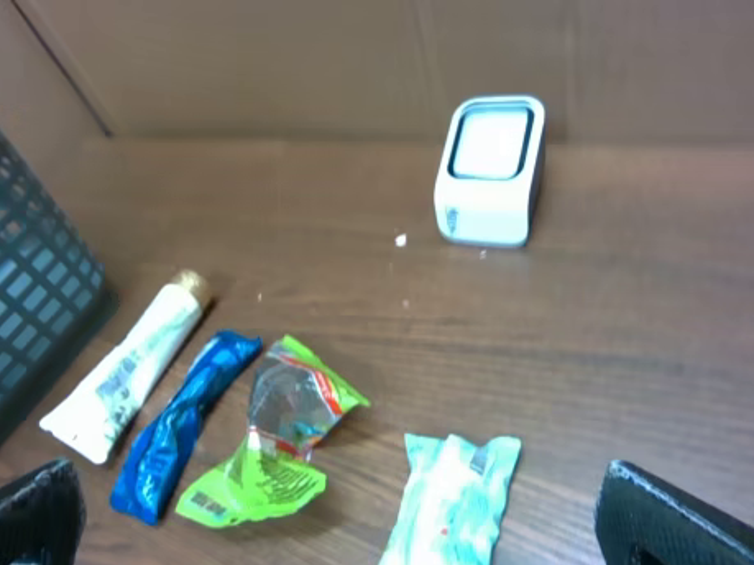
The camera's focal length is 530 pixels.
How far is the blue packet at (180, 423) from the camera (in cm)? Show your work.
Physical span ≈ 18.4 cm
Endpoints: (127, 513), (234, 333)
Span in the image = √((234 − 127)² + (513 − 333)²) = 209 px
Depth = focal length × physical span / span in the image = 530 × 18.4 / 209 = 46.7 cm
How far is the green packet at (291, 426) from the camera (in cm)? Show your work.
Physical span ≈ 13.9 cm
Endpoints: (233, 524), (327, 368)
Span in the image = √((327 − 233)² + (524 − 368)²) = 182 px
Depth = focal length × physical span / span in the image = 530 × 13.9 / 182 = 40.5 cm
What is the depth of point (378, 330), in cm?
50.6
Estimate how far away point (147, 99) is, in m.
0.875
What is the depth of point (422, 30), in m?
0.565
